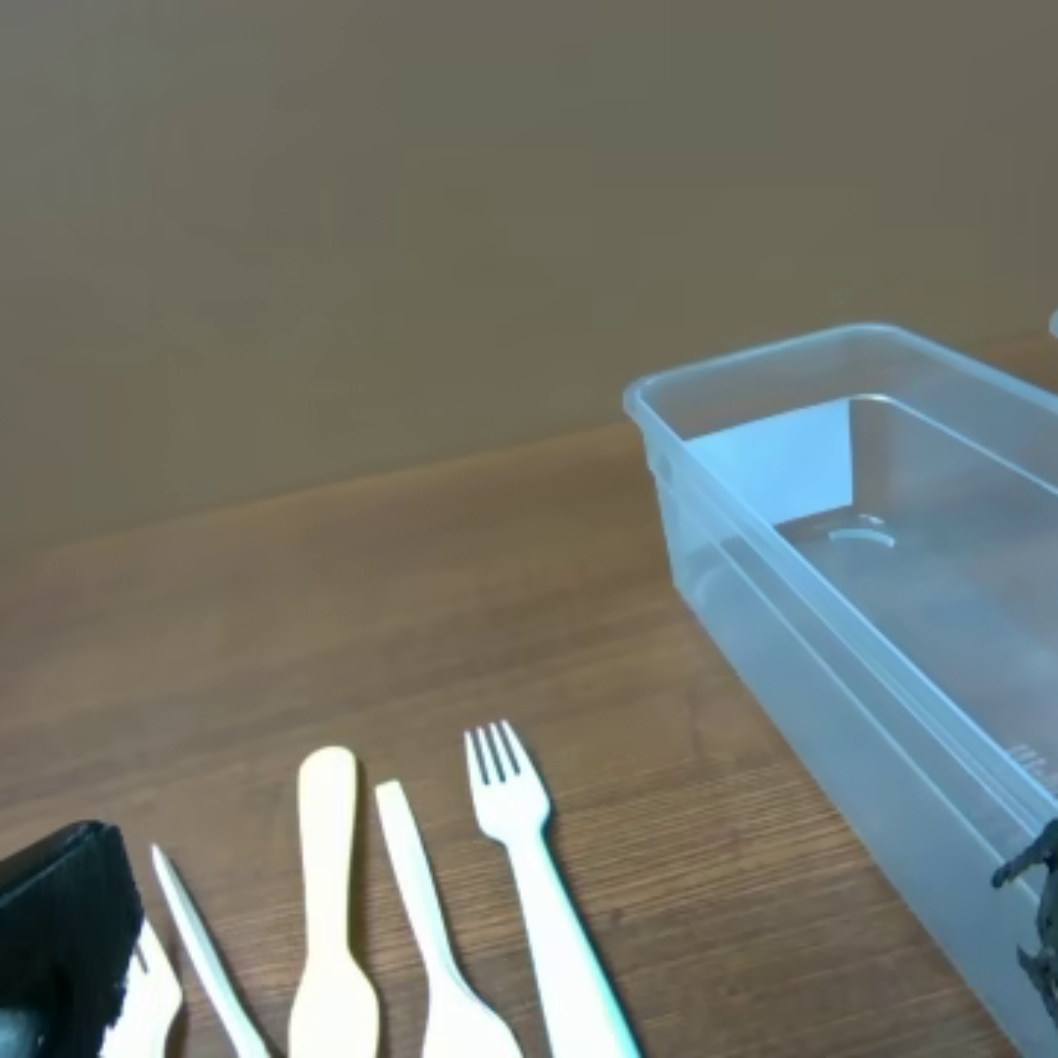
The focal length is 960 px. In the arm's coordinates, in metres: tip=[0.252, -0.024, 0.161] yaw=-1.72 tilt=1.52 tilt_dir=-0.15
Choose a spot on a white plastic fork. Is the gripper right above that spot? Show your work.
White plastic fork: pixel (151, 1009)
Going straight down, the gripper lands: below the picture
Gap right in the picture ≈ -0.163 m
Gap up in the picture ≈ 0.118 m
Picture right, in the arm's axes = (cos(yaw), sin(yaw)) = (cos(-1.72), sin(-1.72)) = (-0.149, -0.989)
Picture up, in the arm's axes = (-sin(yaw), cos(yaw)) = (0.989, -0.149)
Move = gap right × picture right + gap up × picture up = -0.163 × (-0.149, -0.989) + 0.118 × (0.989, -0.149) = (0.141, 0.144) m
New position = tip + move = (0.252, -0.024) + (0.141, 0.144) = (0.393, 0.120) m
Length of the move = √(0.141² + 0.144²) = 0.202 m
Lined up (within 0.02 m)? 0.202 ≥ 0.02, so no
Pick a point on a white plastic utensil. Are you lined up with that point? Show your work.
White plastic utensil: pixel (456, 1015)
Going straight down, the gripper lands: below the picture
Gap right in the picture ≈ -0.066 m
Gap up in the picture ≈ 0.107 m
Picture right, in the arm's axes = (cos(yaw), sin(yaw)) = (cos(-1.72), sin(-1.72)) = (-0.149, -0.989)
Picture up, in the arm's axes = (-sin(yaw), cos(yaw)) = (0.989, -0.149)
Move = gap right × picture right + gap up × picture up = -0.066 × (-0.149, -0.989) + 0.107 × (0.989, -0.149) = (0.116, 0.049) m
New position = tip + move = (0.252, -0.024) + (0.116, 0.049) = (0.368, 0.025) m
Length of the move = √(0.116² + 0.049²) = 0.126 m
Lined up (within 0.02 m)? 0.126 ≥ 0.02, so no
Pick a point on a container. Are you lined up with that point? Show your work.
Container: pixel (1033, 636)
Going straight down, the gripper lands: below the picture
Gap right in the picture ≈ 0.155 m
Gap up in the picture ≈ 0.249 m
Picture right, in the arm's axes = (cos(yaw), sin(yaw)) = (cos(-1.72), sin(-1.72)) = (-0.149, -0.989)
Picture up, in the arm's axes = (-sin(yaw), cos(yaw)) = (0.989, -0.149)
Move = gap right × picture right + gap up × picture up = 0.155 × (-0.149, -0.989) + 0.249 × (0.989, -0.149) = (0.223, -0.190) m
New position = tip + move = (0.252, -0.024) + (0.223, -0.190) = (0.475, -0.214) m
Length of the move = √(0.223² + (-0.190)²) = 0.293 m
Lined up (within 0.02 m)? 0.293 ≥ 0.02, so no
